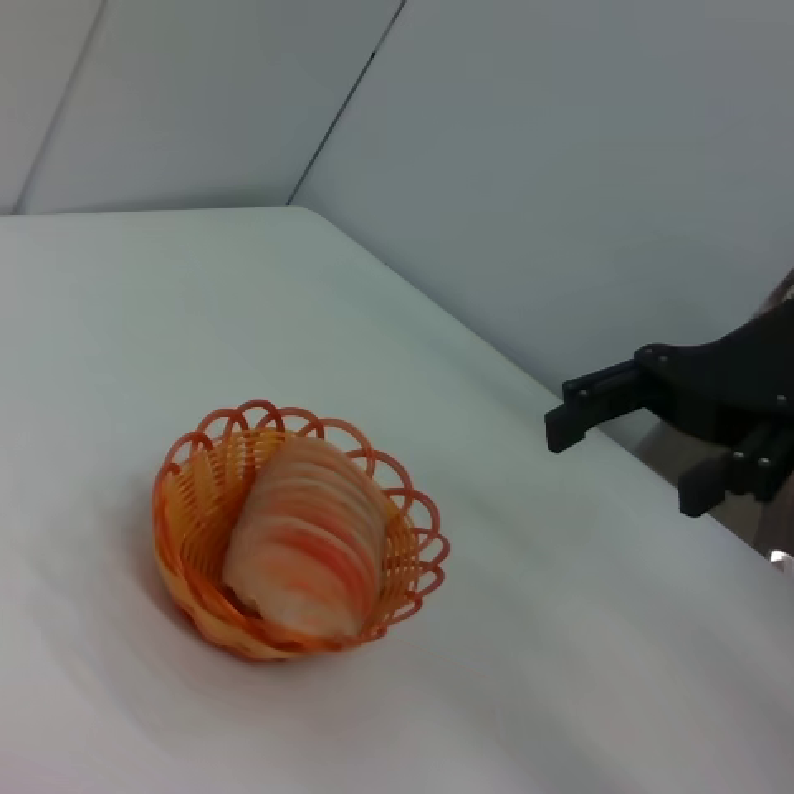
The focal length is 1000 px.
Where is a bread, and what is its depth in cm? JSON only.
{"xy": [306, 536], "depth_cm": 44.0}
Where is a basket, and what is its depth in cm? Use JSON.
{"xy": [186, 498], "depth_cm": 46.0}
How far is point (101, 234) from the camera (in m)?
0.709
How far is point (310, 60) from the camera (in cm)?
86.3
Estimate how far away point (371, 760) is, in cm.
42.7
